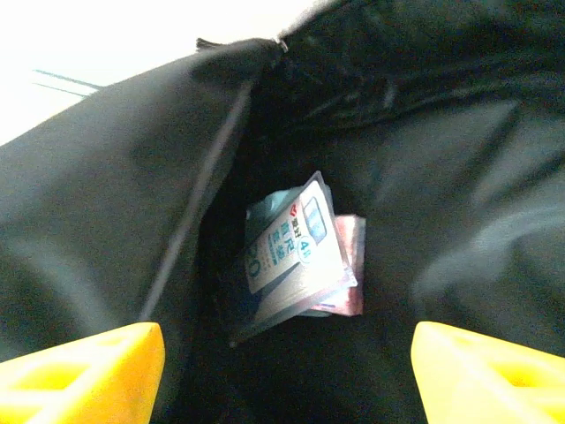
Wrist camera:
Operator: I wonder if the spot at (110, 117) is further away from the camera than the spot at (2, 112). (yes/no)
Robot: No.
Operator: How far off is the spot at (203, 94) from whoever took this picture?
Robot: The spot at (203, 94) sits about 19.1 centimetres away.
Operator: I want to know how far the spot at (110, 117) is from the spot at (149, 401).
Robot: About 12.5 centimetres, straight-line.
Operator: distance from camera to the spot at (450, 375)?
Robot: Roughly 7.4 centimetres.
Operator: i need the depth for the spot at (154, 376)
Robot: Its depth is about 8.8 centimetres.
